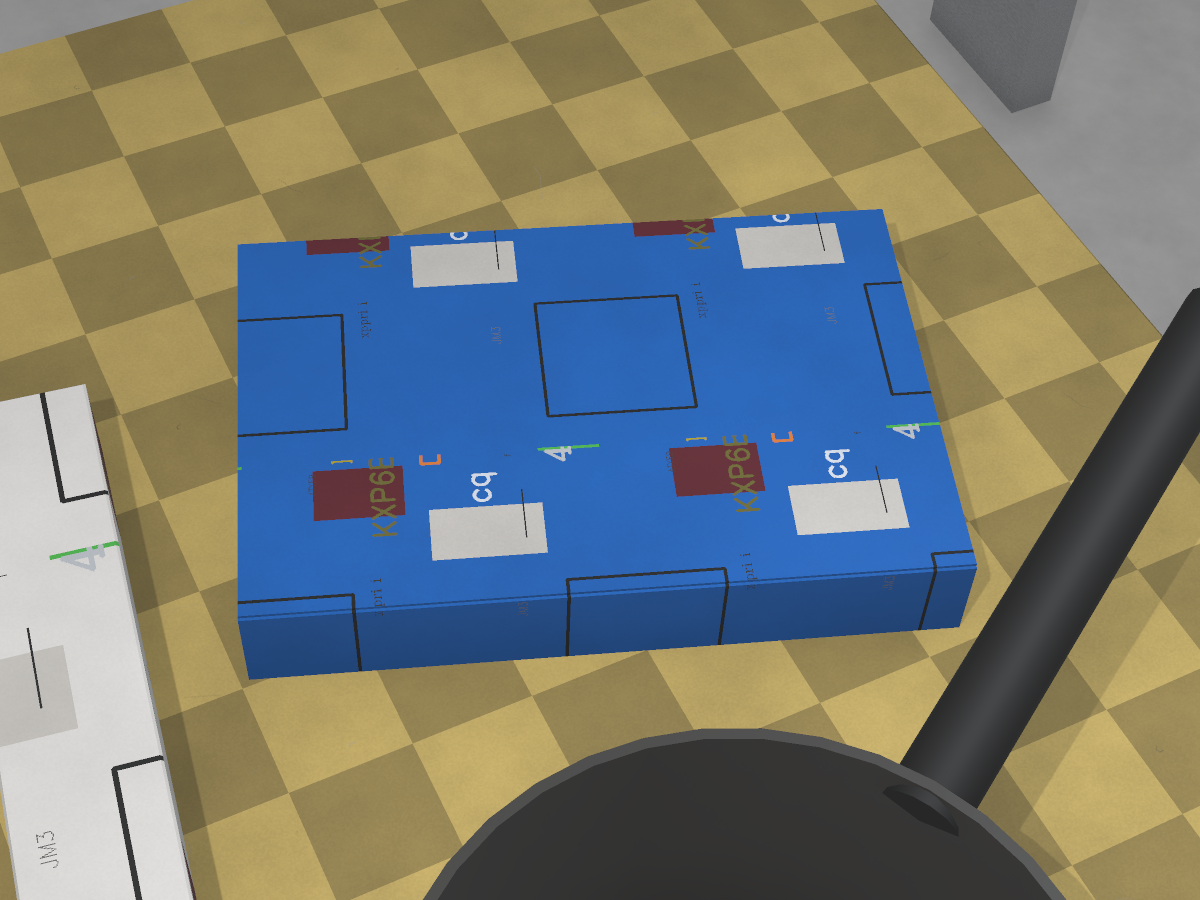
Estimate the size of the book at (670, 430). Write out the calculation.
Physical size ≈ 22.0 cm
Edges: (237, 462), (935, 411)
Size in pixels = sqrt((935 - 237)^2 + (462 - 411)^2) = 700 px
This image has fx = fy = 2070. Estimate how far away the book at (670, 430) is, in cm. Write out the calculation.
Distance = focal length * physical size / size in pixels = 2070 * 22.0 / 700 = 65.1 cm
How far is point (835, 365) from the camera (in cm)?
66.9
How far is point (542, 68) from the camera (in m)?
0.802
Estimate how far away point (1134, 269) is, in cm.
180.7
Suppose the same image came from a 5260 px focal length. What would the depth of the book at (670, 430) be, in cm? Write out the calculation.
Distance = focal length * physical size / size in pixels = 5260 * 22.0 / 700 = 165.3 cm
